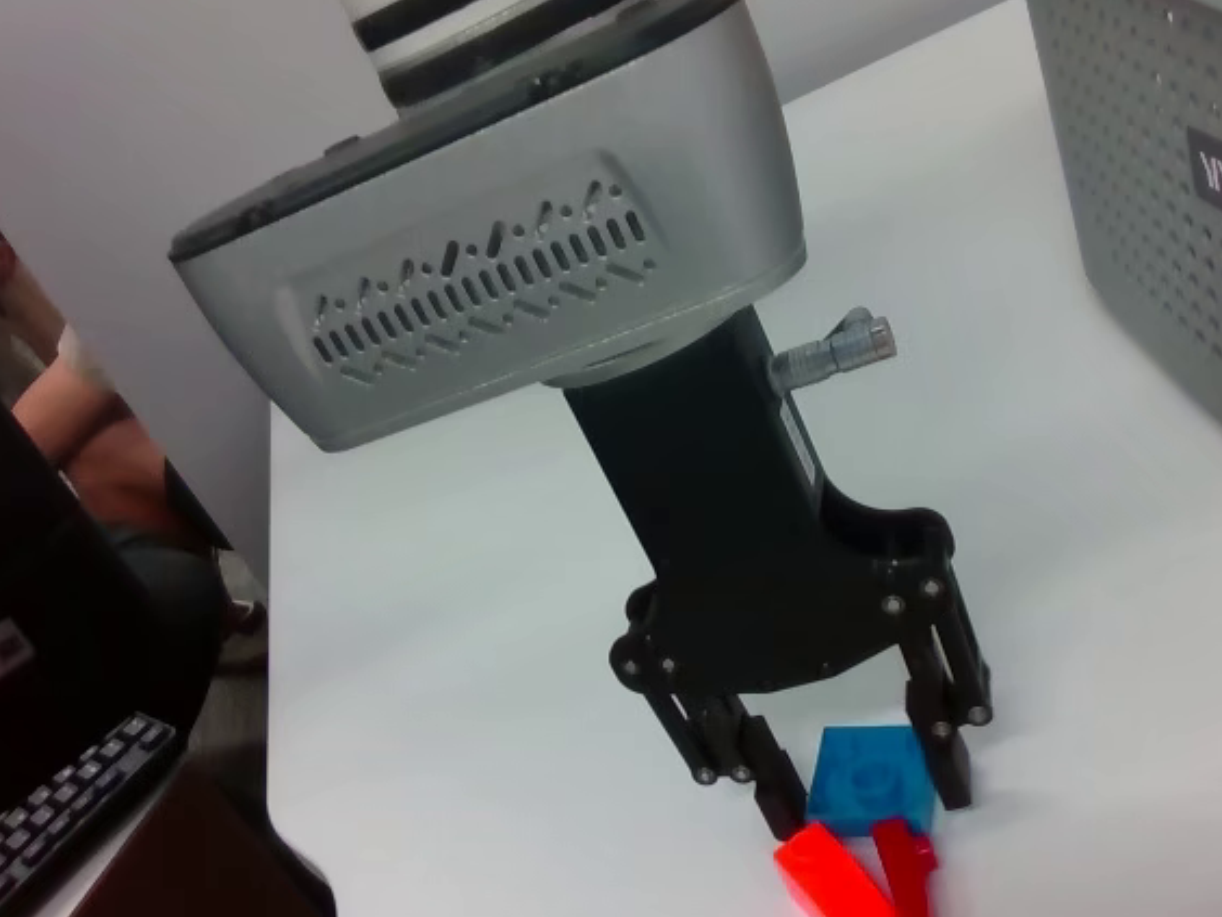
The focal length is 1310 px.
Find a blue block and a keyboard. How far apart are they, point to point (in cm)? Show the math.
Blue block: pixel (874, 779), depth ≈ 35.9 cm
Keyboard: pixel (29, 844), depth ≈ 78.9 cm
Offset across the image ≈ 44.7 cm
Depth offset = 78.9 - 35.9 = 43.0 cm
Distance = √(offset across the image² + depth offset²) = √(44.7² + 43.0²) = 62.0 cm
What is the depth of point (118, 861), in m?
0.81
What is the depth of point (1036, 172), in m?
0.59
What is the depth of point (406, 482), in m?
0.59
